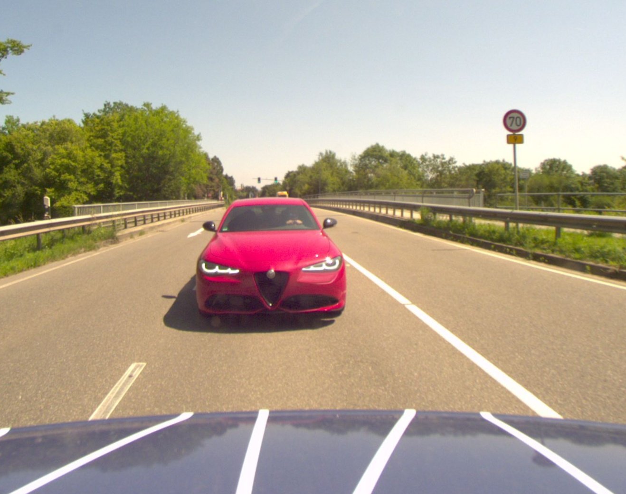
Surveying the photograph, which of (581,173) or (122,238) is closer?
(122,238)

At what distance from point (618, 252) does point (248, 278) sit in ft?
27.1

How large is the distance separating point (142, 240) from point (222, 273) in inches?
479

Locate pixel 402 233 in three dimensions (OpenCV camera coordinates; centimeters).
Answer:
(318, -58, 1654)

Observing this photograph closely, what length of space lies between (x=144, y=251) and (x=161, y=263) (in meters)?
2.64

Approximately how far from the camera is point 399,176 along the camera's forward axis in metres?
63.3

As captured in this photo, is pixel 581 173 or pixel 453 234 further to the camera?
pixel 581 173

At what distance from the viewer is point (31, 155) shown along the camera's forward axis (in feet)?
150

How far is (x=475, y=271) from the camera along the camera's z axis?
9.09m

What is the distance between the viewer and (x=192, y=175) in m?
55.4

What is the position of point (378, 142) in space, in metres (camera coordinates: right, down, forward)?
(9.62, -16.32, 66.51)

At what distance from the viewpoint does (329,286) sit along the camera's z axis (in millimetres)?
5183

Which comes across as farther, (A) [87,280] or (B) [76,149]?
(B) [76,149]

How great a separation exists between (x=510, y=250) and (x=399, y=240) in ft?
13.3

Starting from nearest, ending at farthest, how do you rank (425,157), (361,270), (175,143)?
(361,270)
(175,143)
(425,157)

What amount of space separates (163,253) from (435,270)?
24.0 feet

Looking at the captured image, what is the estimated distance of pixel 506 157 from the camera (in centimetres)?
7689

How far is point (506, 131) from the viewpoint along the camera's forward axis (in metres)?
11.0

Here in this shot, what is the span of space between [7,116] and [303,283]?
269 ft

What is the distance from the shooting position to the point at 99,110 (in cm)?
6563

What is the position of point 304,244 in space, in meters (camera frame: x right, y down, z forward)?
(-0.16, -0.05, 5.89)

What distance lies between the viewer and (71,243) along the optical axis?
38.4 ft

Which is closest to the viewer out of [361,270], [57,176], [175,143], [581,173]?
[361,270]
